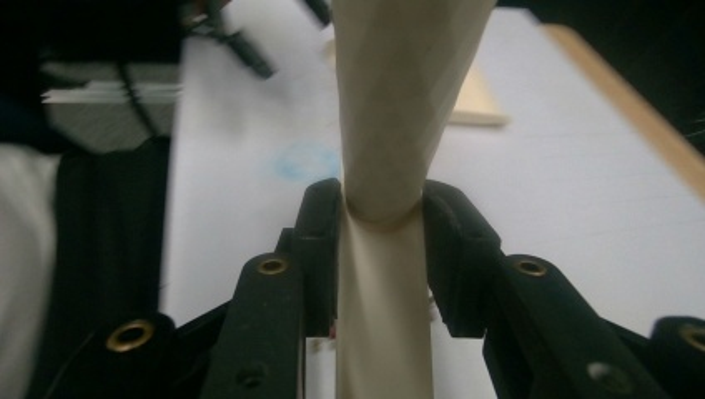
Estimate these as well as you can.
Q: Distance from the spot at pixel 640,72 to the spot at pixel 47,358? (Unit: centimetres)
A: ~170.3 centimetres
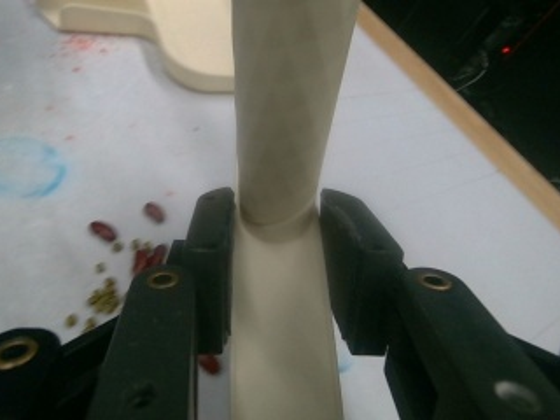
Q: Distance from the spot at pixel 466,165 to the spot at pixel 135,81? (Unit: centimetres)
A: ~30.0 centimetres
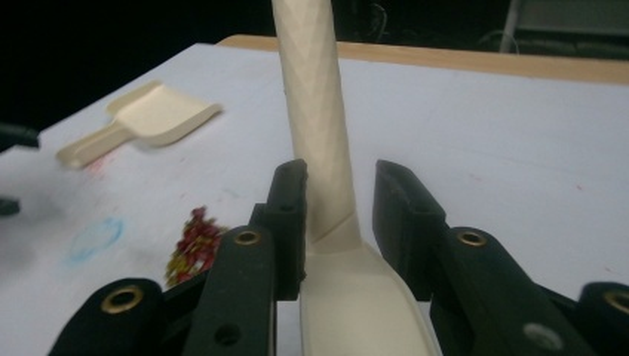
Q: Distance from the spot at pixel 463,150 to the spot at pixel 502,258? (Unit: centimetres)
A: ~26.2 centimetres
